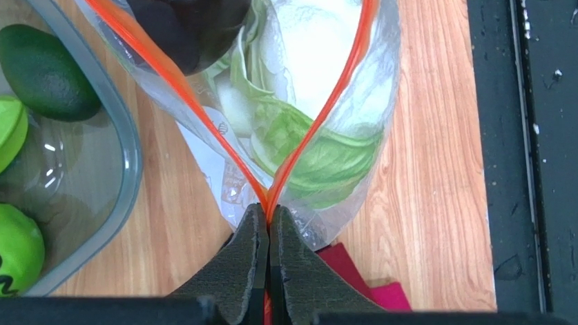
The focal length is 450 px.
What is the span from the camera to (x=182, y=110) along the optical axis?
6.30 inches

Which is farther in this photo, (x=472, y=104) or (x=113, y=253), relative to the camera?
(x=113, y=253)

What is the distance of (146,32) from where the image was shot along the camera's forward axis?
16.5 centimetres

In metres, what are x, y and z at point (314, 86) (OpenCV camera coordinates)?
(0.010, -0.030, 0.178)

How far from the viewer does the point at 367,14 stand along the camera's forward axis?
167mm

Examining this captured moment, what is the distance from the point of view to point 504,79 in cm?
35.0

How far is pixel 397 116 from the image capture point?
35.4 centimetres

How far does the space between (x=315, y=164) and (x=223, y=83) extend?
0.051m

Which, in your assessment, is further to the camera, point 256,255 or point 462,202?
point 462,202

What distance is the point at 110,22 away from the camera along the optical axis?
14.7 cm

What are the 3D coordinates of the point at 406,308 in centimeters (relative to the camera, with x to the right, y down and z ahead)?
(9.0, 11.2, 34.7)

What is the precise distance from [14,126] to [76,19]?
0.109m

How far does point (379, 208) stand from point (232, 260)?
0.896 feet

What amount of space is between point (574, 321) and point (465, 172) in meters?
0.138

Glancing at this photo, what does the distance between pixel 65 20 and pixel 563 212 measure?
0.386 m

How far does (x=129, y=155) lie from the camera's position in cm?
29.4

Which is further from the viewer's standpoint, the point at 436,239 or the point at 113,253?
the point at 113,253

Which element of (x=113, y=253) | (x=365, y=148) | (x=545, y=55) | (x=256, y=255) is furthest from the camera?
(x=113, y=253)

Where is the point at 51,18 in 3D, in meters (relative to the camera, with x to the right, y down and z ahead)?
(-0.164, -0.099, 0.301)

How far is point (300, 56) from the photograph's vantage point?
7.05 inches

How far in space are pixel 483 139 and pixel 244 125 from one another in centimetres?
24.1

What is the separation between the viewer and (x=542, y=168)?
34.4 centimetres

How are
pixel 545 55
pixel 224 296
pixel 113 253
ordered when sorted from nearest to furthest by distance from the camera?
pixel 224 296 < pixel 545 55 < pixel 113 253
